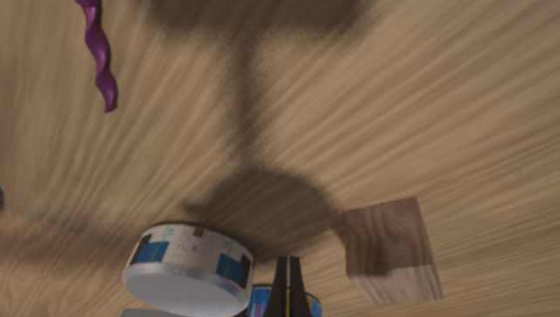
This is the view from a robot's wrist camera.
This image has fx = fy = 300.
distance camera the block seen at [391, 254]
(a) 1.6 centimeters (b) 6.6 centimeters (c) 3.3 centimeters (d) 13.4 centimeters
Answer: (d) 13.4 centimeters
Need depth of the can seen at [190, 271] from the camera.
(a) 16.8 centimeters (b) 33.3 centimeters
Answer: (a) 16.8 centimeters
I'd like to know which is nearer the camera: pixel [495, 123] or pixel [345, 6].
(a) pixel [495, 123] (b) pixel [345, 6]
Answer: (b) pixel [345, 6]
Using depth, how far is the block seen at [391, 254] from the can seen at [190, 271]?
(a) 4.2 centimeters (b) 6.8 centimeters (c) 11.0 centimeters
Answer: (c) 11.0 centimeters
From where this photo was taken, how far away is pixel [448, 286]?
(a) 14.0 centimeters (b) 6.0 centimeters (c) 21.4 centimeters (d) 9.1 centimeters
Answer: (c) 21.4 centimeters
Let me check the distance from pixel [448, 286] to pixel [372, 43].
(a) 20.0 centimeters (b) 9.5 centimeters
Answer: (a) 20.0 centimeters
